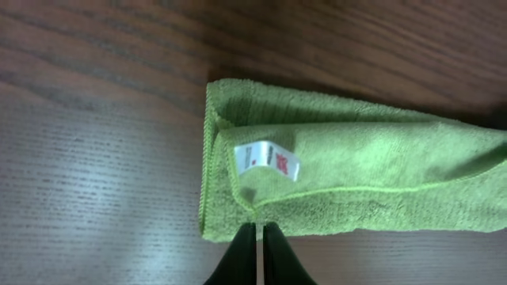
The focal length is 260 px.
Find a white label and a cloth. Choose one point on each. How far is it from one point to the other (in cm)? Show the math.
White label: pixel (259, 153), depth ≈ 16.0 cm
Cloth: pixel (404, 169), depth ≈ 20.1 cm
Difference in the image plane ≈ 11.5 cm
Depth difference = 20.1 - 16.0 = 4.1 cm
Straight-line distance = √(difference in the image plane² + depth difference²) = √(11.5² + 4.1²) = 12.2 cm
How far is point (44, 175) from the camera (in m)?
0.147
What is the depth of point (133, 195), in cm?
16.4
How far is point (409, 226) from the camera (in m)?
0.225
